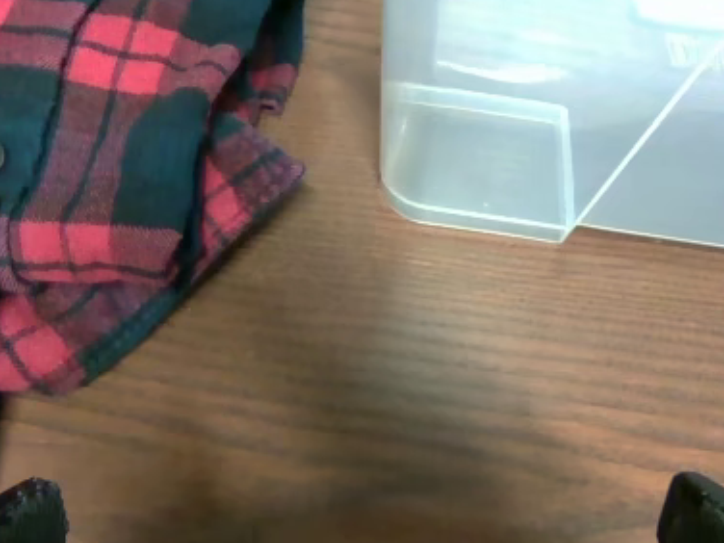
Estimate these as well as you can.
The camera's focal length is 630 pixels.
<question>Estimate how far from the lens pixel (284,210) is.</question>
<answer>24.3 centimetres</answer>
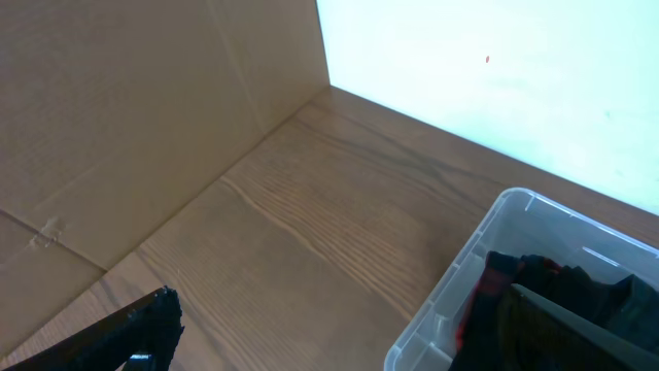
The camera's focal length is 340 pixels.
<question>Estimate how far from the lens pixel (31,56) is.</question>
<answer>38.0 centimetres</answer>
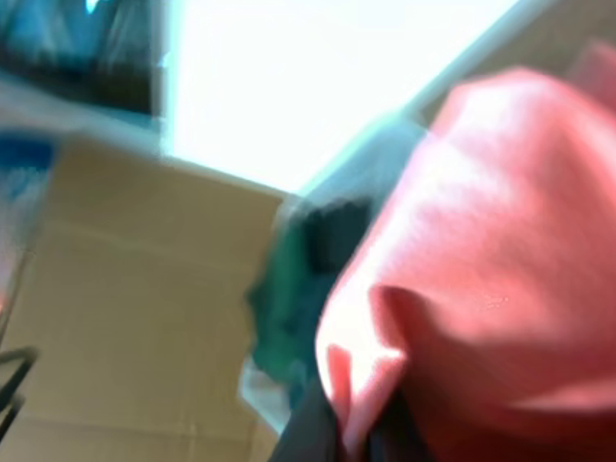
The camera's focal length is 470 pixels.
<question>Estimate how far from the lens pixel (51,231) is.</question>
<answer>104.9 centimetres</answer>
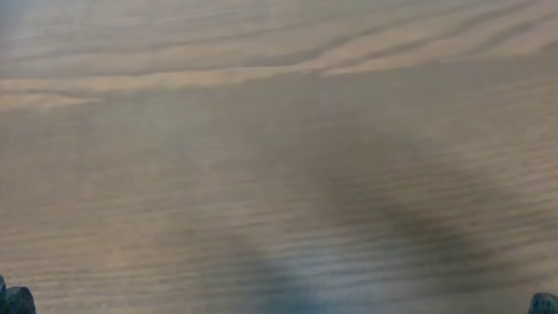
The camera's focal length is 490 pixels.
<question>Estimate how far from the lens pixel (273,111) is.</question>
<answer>29.4 centimetres</answer>
